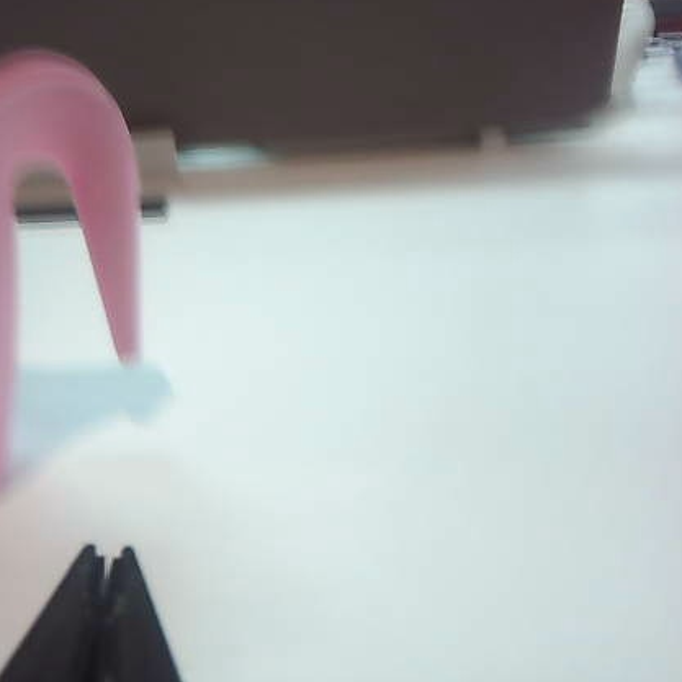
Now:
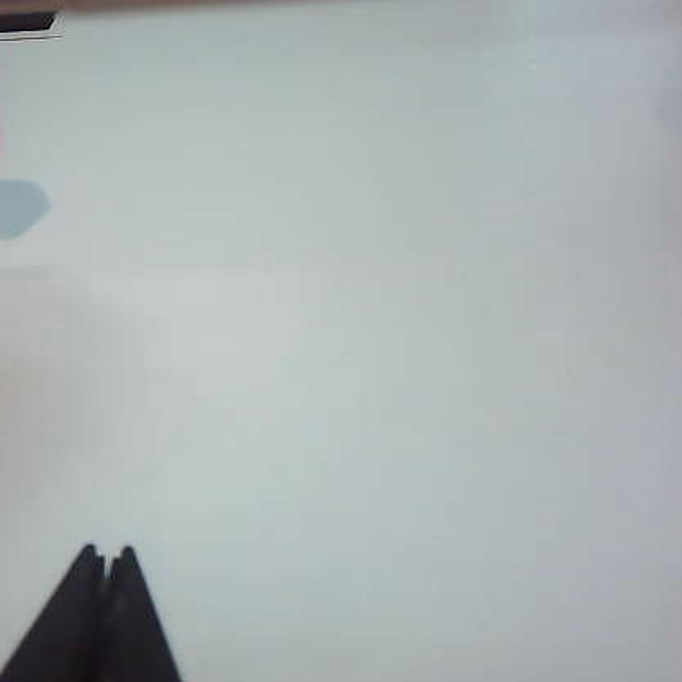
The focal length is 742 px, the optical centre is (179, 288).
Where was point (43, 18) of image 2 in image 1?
[160, 202]
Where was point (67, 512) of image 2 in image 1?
out of view
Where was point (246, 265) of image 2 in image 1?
[353, 460]
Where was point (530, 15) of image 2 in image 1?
[611, 214]
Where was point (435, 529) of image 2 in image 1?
out of view
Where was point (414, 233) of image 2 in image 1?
[509, 436]
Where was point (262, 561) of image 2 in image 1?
out of view
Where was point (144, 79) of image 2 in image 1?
[252, 266]
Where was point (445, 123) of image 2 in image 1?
[534, 324]
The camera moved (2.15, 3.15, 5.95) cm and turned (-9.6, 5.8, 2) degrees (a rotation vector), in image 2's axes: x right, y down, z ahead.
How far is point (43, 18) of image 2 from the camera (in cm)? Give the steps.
Same point in image 1: (160, 202)
Lens distortion: small
Without the rotation = (160, 202) rotated by (9.6, -5.8, -2) degrees = (77, 73)
Parallax in y = 73 − 18 = 55 px
Pixels from centre = 73 − 288 = -215 px
Depth = (focal length × move down − pixels from centre × move ahead) / parallax = (742 × 3.15 − (-215) × 5.95) / 55 = (2337.3 − (-1279.25)) / 55 = 3616.55 / 55 = 65.8 cm
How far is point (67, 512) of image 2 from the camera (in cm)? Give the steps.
Same point in image 1: out of view, so can't triangulate
Estimated depth ≈ 24.6 cm
